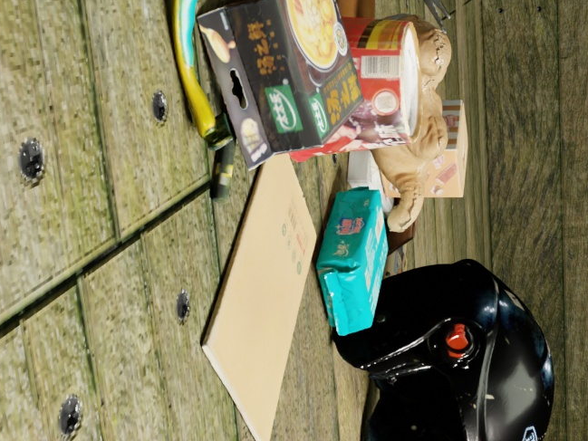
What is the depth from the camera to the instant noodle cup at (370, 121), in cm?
73.7
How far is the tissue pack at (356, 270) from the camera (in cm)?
83.7
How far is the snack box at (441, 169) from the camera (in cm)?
99.2
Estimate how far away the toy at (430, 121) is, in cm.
87.9
